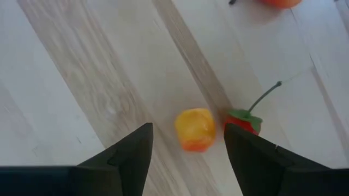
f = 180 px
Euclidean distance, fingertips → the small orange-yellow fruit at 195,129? About 0.005 m.
